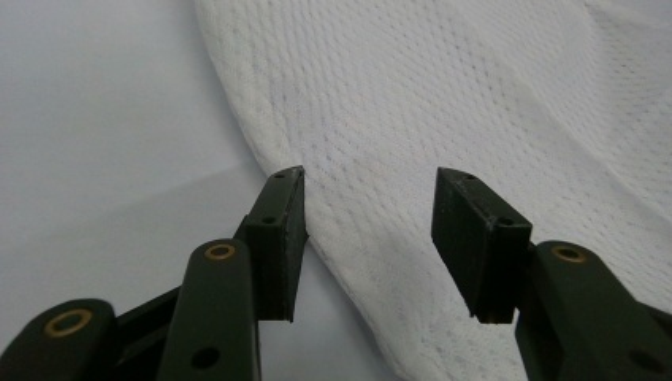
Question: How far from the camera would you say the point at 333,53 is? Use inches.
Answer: 6.2 in.

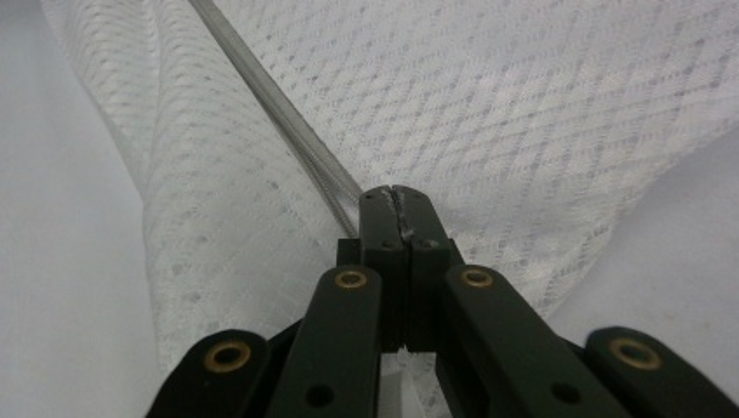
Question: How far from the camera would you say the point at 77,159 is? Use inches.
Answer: 6.0 in.

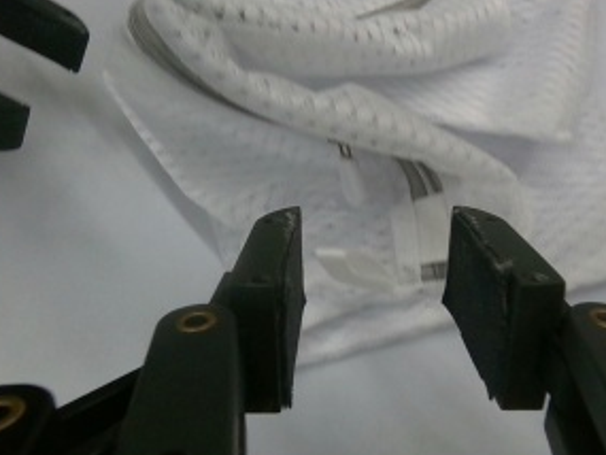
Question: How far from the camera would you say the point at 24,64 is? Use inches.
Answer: 10.7 in.

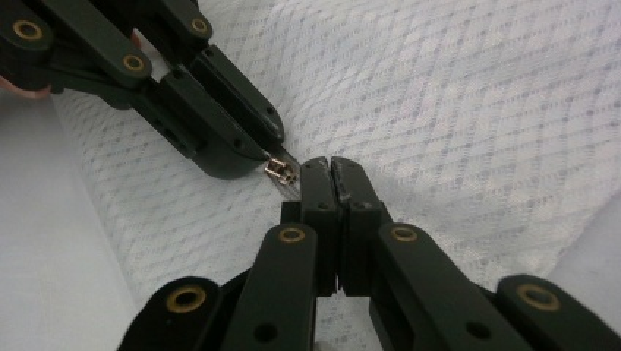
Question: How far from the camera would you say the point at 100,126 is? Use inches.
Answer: 6.4 in.

